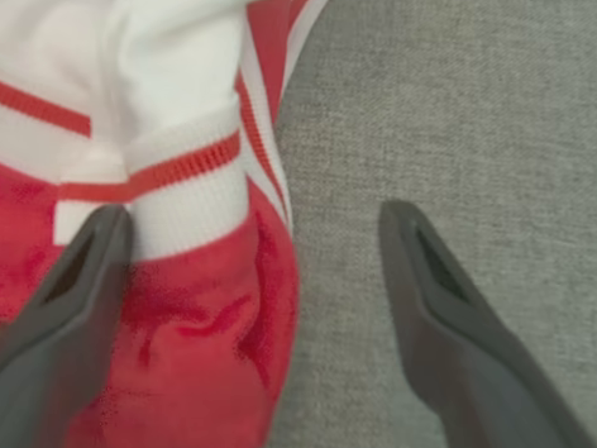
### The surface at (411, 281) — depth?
Maybe 88 mm.

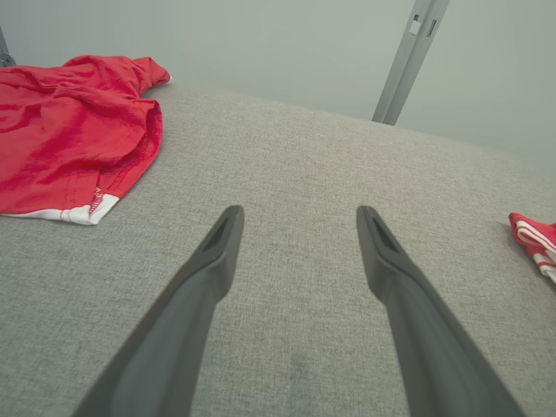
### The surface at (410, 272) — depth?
Maybe 70 mm.

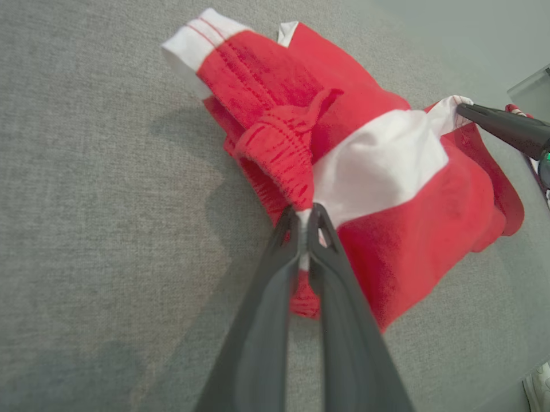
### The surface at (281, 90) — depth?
Maybe 115 mm.

